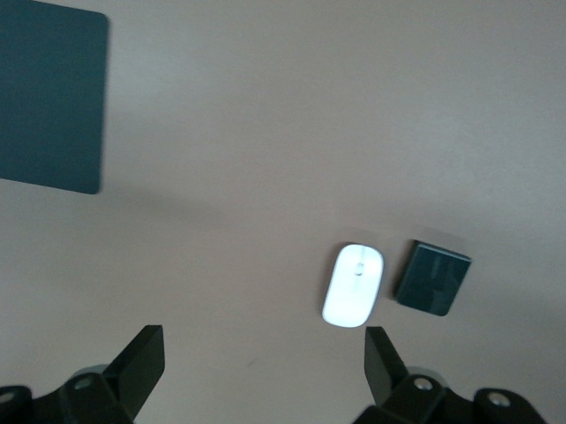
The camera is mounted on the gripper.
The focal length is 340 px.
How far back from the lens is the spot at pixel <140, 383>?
Depth: 12.7 centimetres.

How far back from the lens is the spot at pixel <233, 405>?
Depth: 48.5 centimetres.

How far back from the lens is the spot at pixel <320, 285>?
Depth: 44.4 centimetres.

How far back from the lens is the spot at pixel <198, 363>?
Depth: 47.2 centimetres.

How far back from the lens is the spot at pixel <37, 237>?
Depth: 43.8 centimetres.

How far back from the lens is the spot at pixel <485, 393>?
Depth: 10.0 centimetres.

